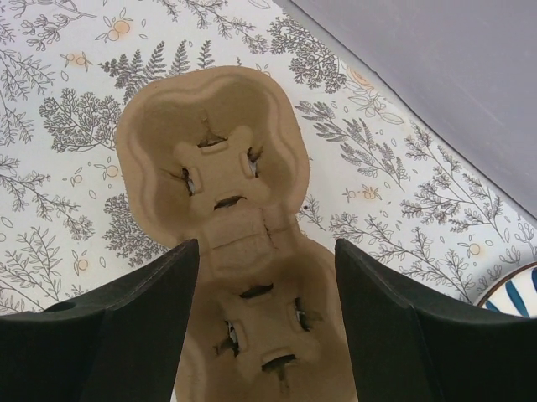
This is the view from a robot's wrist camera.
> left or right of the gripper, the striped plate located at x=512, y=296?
right
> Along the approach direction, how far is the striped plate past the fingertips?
approx. 0.025 metres
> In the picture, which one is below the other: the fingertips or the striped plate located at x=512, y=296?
the striped plate located at x=512, y=296
